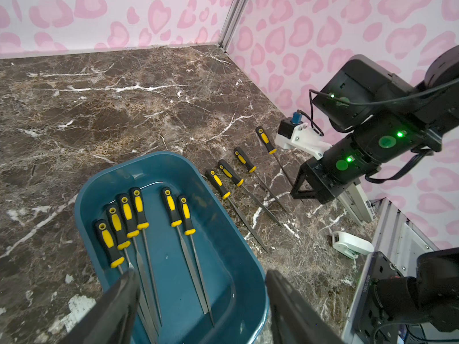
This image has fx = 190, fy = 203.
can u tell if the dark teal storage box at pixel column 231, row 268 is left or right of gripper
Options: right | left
right
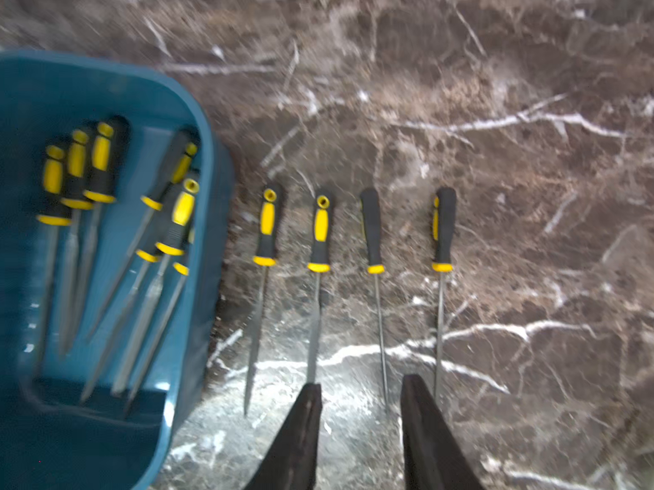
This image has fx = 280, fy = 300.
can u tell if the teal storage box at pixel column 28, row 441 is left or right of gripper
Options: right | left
left
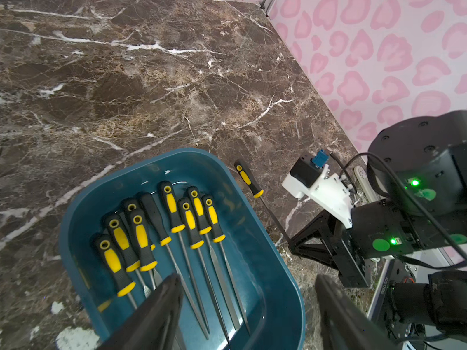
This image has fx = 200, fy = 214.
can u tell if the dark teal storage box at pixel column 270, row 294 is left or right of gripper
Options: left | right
right
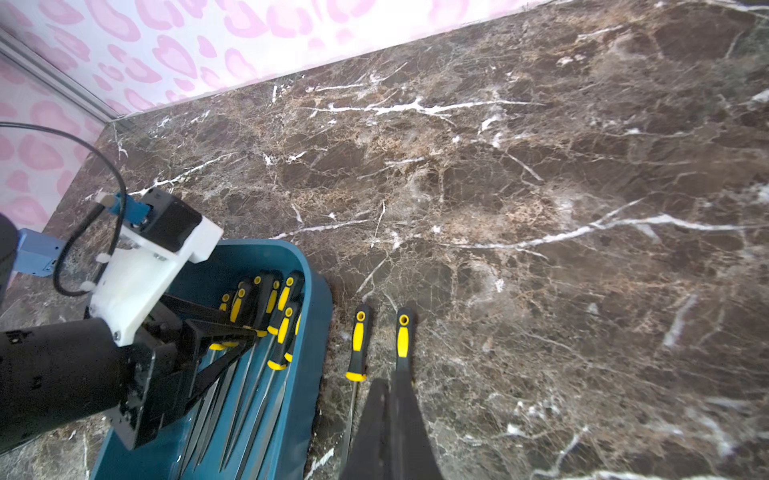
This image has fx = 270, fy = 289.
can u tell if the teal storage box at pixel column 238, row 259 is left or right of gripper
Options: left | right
left
